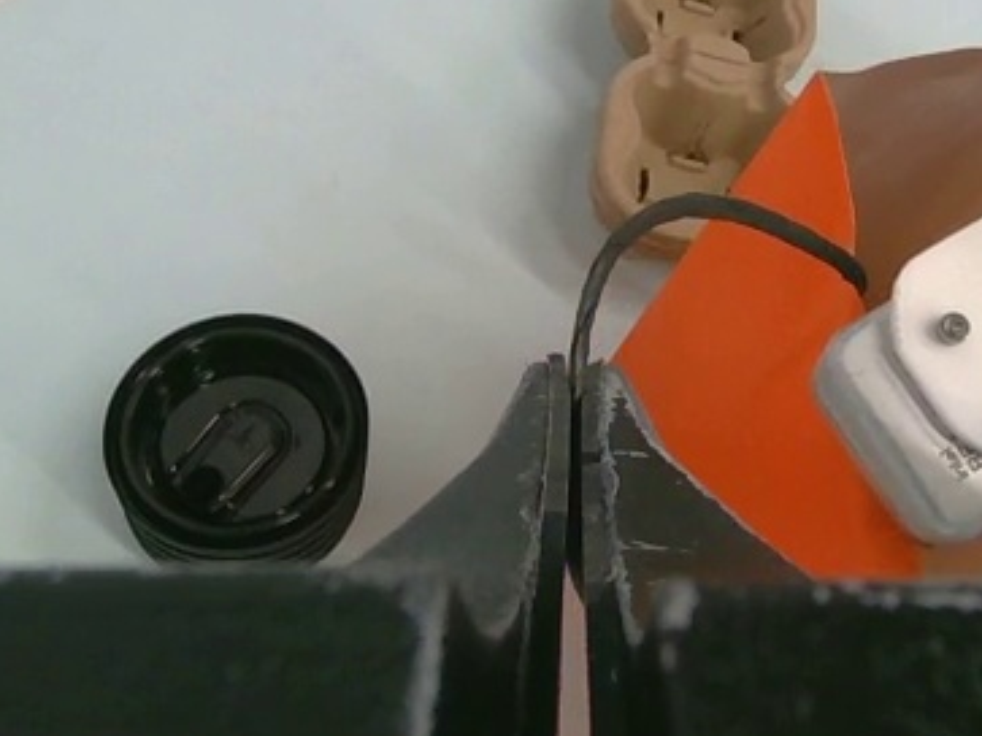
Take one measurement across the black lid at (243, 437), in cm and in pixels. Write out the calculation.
Actual size ≈ 8.9 cm
Edges: (104, 437), (366, 437)
Apparent size = 366 - 104 = 262 px
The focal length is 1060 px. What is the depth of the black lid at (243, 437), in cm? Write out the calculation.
Distance from the camera = focal length · actual size / apparent size = 1060 · 8.9 / 262 = 36.0 cm
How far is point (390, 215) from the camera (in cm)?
50.3
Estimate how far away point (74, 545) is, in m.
0.397
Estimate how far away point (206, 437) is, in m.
0.383
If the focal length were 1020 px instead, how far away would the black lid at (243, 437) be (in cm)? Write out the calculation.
Distance from the camera = focal length · actual size / apparent size = 1020 · 8.9 / 262 = 34.6 cm
